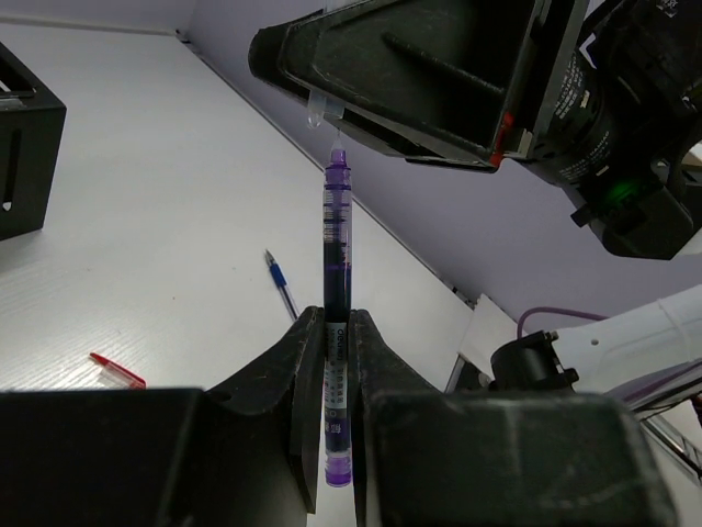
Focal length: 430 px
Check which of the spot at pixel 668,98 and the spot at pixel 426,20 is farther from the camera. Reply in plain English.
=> Looks like the spot at pixel 668,98.
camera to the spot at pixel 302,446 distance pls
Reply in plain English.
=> 74 millimeters or so.
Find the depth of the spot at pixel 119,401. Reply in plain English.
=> Somewhere near 34 millimeters.
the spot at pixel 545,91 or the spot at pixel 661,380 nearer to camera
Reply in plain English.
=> The spot at pixel 545,91 is closest.
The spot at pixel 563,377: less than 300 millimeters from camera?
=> No.
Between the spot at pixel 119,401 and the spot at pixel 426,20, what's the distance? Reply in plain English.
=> Roughly 146 millimeters.
